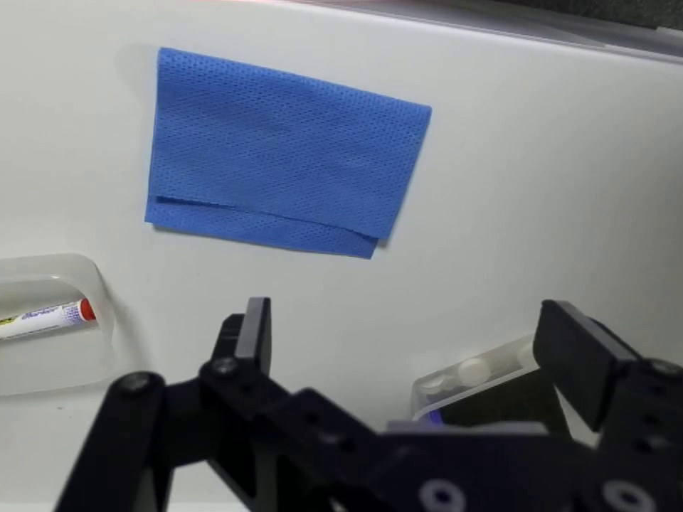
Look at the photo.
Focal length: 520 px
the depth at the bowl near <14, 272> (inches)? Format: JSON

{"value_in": 15.9}

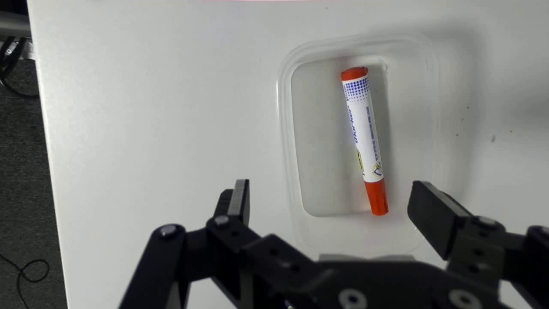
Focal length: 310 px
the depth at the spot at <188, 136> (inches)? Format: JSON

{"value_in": 10.6}

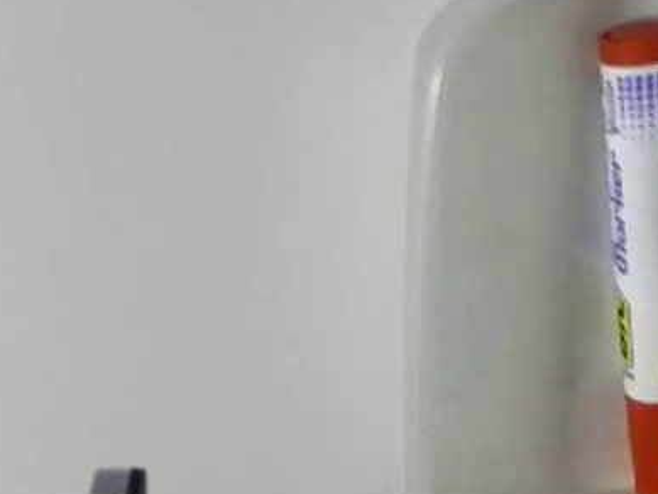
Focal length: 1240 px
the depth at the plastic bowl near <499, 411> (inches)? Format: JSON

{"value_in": 13.2}

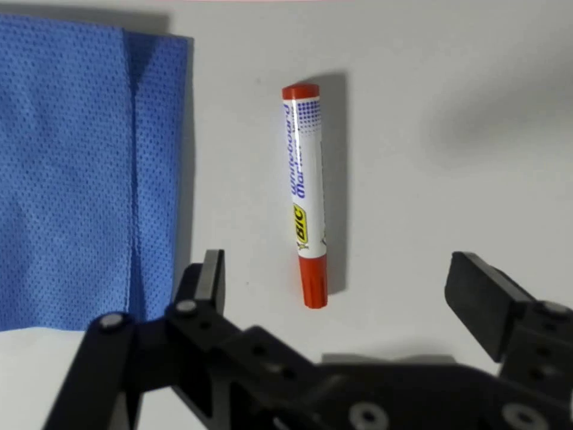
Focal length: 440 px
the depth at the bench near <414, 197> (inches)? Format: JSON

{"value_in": 10.6}

